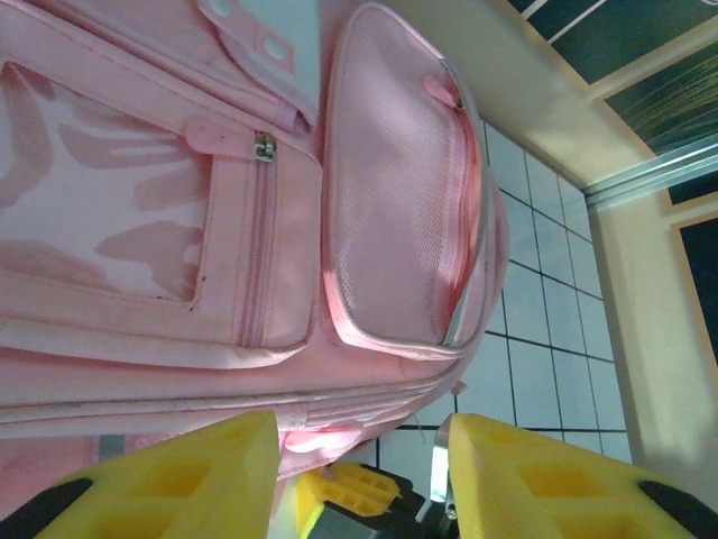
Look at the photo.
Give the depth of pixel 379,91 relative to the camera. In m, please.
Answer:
Approximately 0.272 m.
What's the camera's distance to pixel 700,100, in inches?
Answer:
24.3 in or so.
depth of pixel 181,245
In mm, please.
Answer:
About 183 mm from the camera.
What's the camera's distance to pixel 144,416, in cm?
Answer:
It's about 16.0 cm away.
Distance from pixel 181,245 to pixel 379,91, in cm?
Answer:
They're about 15.9 cm apart.
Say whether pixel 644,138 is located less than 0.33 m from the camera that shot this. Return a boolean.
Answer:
False
